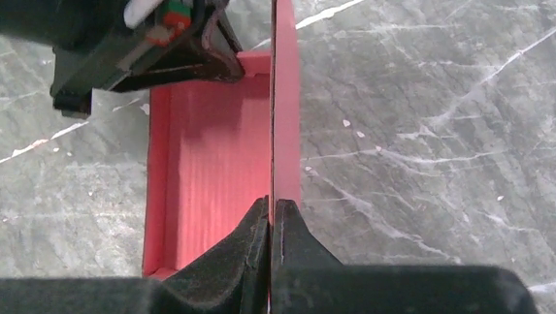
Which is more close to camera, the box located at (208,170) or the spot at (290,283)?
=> spot at (290,283)
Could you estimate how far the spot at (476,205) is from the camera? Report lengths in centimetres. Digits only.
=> 23.6
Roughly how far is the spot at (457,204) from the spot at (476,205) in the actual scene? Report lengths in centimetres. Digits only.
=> 1.1
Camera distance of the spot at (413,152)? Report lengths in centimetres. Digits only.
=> 24.5
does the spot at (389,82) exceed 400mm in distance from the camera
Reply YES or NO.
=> NO
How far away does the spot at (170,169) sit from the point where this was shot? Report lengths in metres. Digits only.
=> 0.247
